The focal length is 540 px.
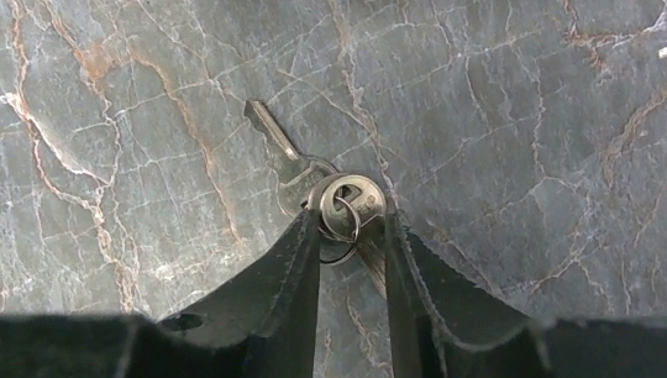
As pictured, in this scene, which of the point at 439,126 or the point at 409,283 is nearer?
the point at 409,283

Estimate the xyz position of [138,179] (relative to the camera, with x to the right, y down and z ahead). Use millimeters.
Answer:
(-58, -3, 162)

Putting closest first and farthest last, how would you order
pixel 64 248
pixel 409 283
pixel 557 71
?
pixel 409 283
pixel 557 71
pixel 64 248

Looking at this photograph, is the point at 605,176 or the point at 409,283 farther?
the point at 605,176

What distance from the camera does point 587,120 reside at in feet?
0.48

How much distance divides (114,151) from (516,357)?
0.491 ft

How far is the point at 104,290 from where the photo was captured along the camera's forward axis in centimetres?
16.7

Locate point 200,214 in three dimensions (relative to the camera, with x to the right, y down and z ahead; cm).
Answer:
(-3.9, 0.7, 16.1)

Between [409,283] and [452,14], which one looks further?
[452,14]

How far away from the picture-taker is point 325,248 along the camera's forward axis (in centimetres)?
15.8

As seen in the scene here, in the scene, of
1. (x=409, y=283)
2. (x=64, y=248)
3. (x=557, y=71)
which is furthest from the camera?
(x=64, y=248)

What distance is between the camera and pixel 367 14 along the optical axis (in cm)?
14.9

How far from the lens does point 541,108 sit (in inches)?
5.81

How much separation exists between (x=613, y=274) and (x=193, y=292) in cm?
12.3

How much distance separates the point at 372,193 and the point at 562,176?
2.14 inches

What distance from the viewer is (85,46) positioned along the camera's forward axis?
0.16 metres

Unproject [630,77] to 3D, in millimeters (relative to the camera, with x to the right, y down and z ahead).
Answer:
(84, -31, 144)

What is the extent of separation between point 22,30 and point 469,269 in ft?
0.49

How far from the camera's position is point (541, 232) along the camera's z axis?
0.15 metres

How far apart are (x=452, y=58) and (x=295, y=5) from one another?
0.155 feet

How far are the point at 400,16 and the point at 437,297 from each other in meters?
0.09

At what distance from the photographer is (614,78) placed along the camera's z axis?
14.5 cm

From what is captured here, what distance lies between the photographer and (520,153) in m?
0.15
